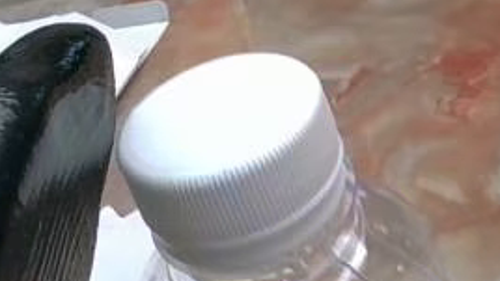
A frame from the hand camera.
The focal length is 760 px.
The real-world width of the white cap is close to 0.026 m.
